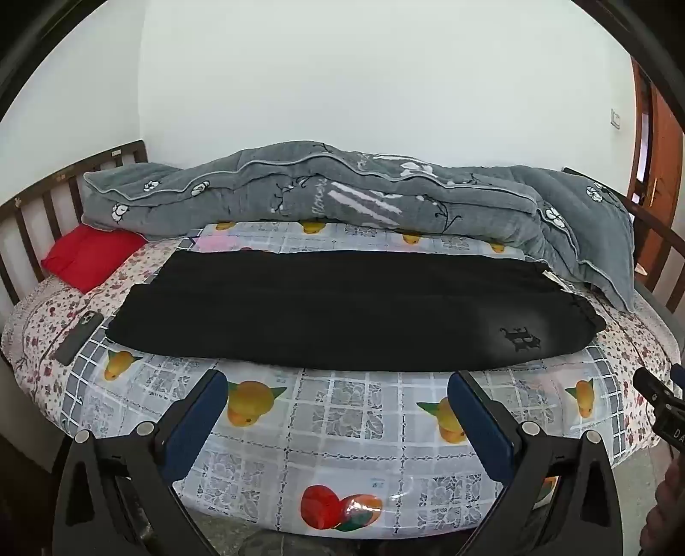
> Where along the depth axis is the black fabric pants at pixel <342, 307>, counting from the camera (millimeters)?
392
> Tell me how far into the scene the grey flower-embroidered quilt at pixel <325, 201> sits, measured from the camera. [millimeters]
603
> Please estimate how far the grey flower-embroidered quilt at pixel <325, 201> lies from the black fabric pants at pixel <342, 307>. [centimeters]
32.5
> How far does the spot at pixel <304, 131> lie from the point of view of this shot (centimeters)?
77.3
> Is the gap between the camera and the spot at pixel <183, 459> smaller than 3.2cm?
no
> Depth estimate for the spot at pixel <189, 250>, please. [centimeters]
56.1
